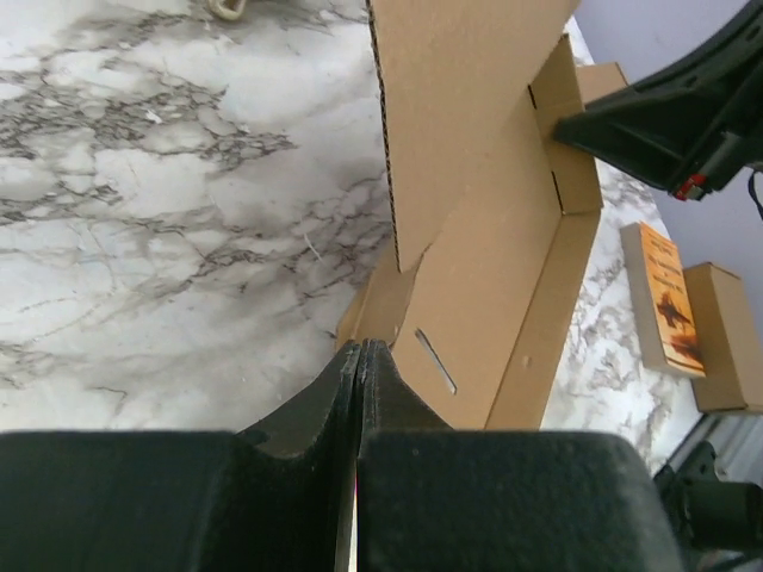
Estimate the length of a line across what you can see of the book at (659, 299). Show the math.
Physical size ≈ 17.9 cm
Edge pixels: (644, 225), (675, 373)
Size in pixels = √((675 - 644)² + (373 - 225)²) = 151 px
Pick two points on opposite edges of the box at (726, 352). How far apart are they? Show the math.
Physical size ≈ 18.0 cm
Edge pixels: (720, 268), (731, 411)
Size in pixels = √((731 - 720)² + (411 - 268)²) = 143 px
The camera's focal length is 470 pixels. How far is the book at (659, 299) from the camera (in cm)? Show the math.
Depth = focal length · physical size / size in pixels = 470 · 17.9 / 151 = 55.7 cm
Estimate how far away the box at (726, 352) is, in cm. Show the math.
Depth = focal length · physical size / size in pixels = 470 · 18.0 / 143 = 59.2 cm
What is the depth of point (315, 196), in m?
0.323
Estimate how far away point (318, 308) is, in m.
0.300
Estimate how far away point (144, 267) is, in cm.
24.6
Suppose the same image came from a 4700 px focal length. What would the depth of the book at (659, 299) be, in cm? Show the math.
Depth = focal length · physical size / size in pixels = 4700 · 17.9 / 151 = 557.2 cm
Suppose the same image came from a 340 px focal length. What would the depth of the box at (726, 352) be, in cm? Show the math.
Depth = focal length · physical size / size in pixels = 340 · 18.0 / 143 = 42.8 cm
